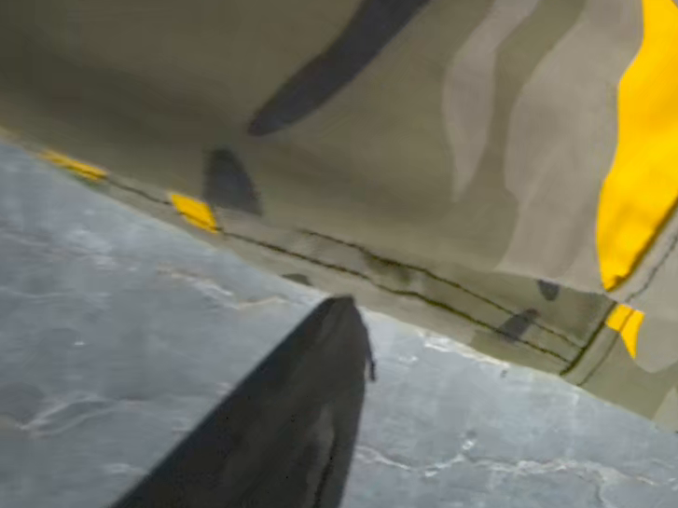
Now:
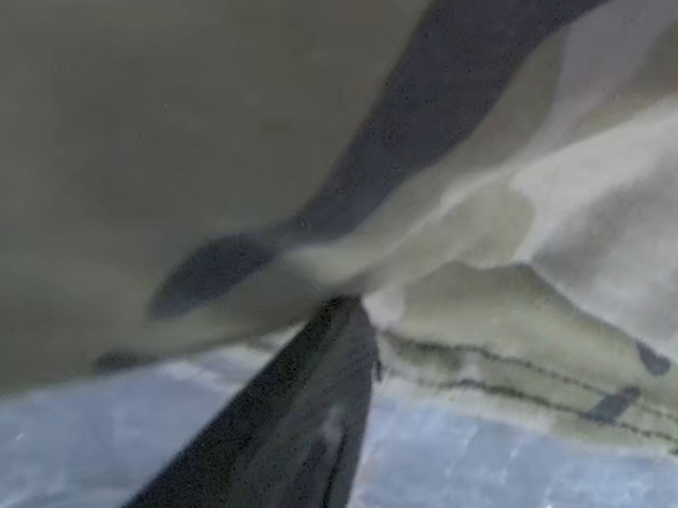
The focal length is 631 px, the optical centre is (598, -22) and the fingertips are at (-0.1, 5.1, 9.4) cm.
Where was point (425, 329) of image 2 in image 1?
[386, 246]
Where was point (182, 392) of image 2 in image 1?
[205, 312]
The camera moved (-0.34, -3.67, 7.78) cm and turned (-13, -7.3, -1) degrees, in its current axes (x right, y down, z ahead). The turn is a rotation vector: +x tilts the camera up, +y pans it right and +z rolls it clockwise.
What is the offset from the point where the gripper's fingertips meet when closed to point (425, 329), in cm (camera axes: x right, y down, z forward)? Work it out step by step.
Match in image 1: (386, 246)
Lens distortion: small
Corrected for the turn = (386, 246) rotated by (13, 7.3, 1) degrees = (480, 81)
Shift in y = 81 − 329 = -248 px
Pixels from centre = 81 − (-22) = 103 px
Depth = (focal length × move down − pixels from centre × move ahead) / shift = (631 × (-3.67) − 103 × 7.78) / (-248) = (-2315.77 − 801.34) / (-248) = -3117.11 / (-248) = 12.6 cm
Right of the camera ≈ -3.5 cm
Down from the camera ≈ 6.6 cm
Offset = (right, down, depth) − fingertips = (-3.5, 6.6, 12.6) − (-0.1, 5.1, 9.4) = (-3.4, 1.5, 3.2) cm
Between the fingers? no
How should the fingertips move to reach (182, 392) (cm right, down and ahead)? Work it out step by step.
Match in image 1: (205, 312)
Lens distortion: small
Corrected for the turn = (205, 312) rotated by (13, 7.3, 1) degrees = (331, 126)
Shift in y = 126 − 392 = -266 px
Pixels from centre = 126 − (-22) = 148 px
Depth = (focal length × move down − pixels from centre × move ahead) / shift = (631 × (-3.67) − 148 × 7.78) / (-266) = (-2315.77 − 1151.44) / (-266) = -3467.21 / (-266) = 13.0 cm
Right of the camera ≈ -8.6 cm
Down from the camera ≈ 8.0 cm
Offset = (right, down, depth) − fingertips = (-8.6, 8.0, 13.0) − (-0.1, 5.1, 9.4) = (-8.5, 2.9, 3.6) cm
Between the fingers? no
